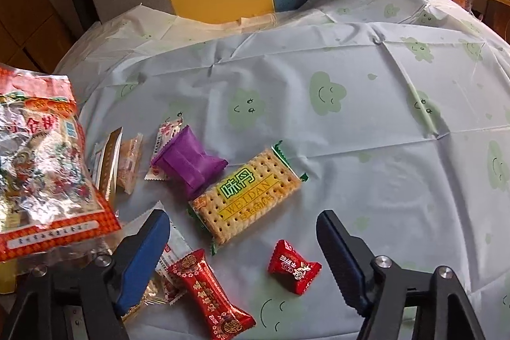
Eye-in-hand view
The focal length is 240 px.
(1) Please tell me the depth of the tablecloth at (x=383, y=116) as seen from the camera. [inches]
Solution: Roughly 9.0 inches
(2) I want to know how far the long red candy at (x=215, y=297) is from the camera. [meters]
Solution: Roughly 0.158 meters
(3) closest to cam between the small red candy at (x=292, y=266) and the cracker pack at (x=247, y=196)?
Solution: The small red candy
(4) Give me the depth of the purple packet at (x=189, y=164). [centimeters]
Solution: Roughly 22.4 centimeters
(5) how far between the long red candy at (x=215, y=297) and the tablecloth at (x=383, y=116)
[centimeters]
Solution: Roughly 24.1 centimeters
